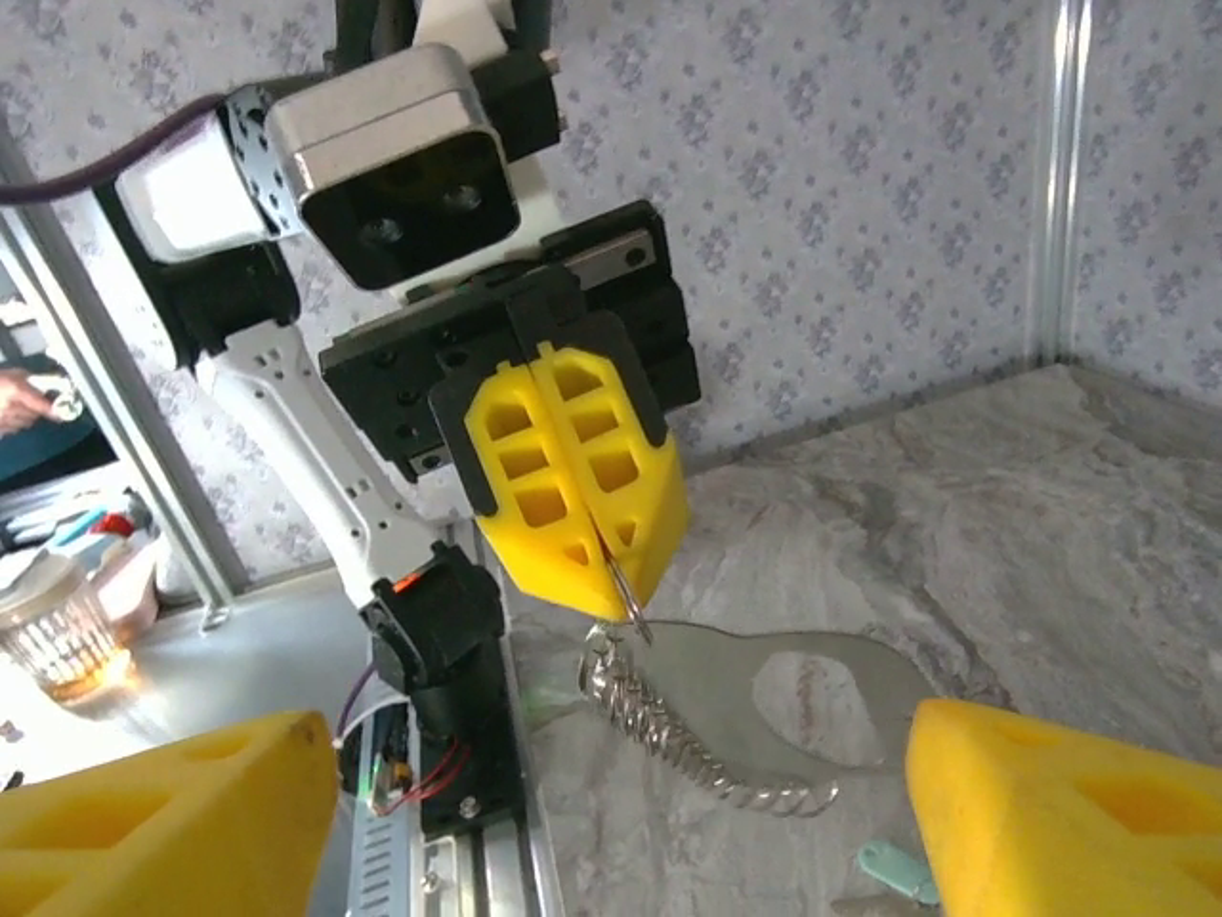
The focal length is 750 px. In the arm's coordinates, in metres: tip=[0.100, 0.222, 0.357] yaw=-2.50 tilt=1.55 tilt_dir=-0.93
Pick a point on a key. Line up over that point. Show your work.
Key: at (896, 872)
Where the gripper would land: below the image
Offset right in the image ≈ 0.092 m
Offset up in the image ≈ 0.196 m
Image right, in the arm's axes = (cos(yaw), sin(yaw)) = (cos(-2.50), sin(-2.50)) = (-0.801, -0.598)
Image up, in the arm's axes = (-sin(yaw), cos(yaw)) = (0.598, -0.801)
Move = offset right * image right + offset up * image up = 0.092 * (-0.801, -0.598) + 0.196 * (0.598, -0.801) = (0.044, -0.212) m
Goal = tip + move = (0.100, 0.222) + (0.044, -0.212) = (0.144, 0.010) m
Distance to move = sqrt(0.044^2 + (-0.212)^2) = 0.217 m
Lined up to begin with (within 0.02 m)? 0.217 >= 0.02, so no
